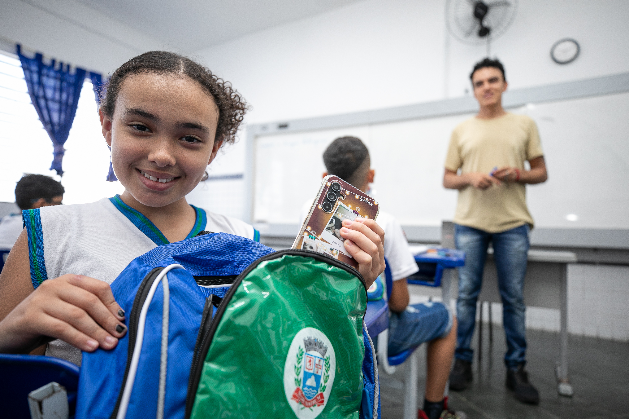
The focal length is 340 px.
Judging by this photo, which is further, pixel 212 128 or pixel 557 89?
pixel 557 89

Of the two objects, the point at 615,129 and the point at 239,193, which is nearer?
the point at 615,129

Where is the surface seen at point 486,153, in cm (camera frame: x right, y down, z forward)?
(101, -33, 198)

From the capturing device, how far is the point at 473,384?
192 cm

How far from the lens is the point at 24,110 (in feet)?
11.1

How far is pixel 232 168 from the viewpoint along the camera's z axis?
4.64 meters

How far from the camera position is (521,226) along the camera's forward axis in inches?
72.2

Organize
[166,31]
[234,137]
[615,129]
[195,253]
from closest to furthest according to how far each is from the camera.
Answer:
[195,253] < [234,137] < [615,129] < [166,31]

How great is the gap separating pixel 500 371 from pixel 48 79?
4921 millimetres

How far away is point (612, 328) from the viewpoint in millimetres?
2740

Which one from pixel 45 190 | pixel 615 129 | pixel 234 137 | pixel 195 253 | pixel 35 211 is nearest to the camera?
pixel 195 253

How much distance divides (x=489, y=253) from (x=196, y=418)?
2.10 meters

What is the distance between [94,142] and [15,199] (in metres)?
1.86

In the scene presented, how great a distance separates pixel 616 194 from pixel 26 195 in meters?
4.02

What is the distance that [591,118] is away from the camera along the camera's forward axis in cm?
271

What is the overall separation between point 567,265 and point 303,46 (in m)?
3.61

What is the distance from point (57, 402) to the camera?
34 centimetres

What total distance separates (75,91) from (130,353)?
4.50m

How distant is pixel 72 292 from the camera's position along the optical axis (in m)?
0.38

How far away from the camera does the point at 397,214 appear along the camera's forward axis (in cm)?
346

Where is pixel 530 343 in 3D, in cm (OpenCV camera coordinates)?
(173, 107, 269)

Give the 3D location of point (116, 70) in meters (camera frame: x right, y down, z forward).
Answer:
(-0.39, -0.27, 0.67)

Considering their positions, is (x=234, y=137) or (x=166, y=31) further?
(x=166, y=31)
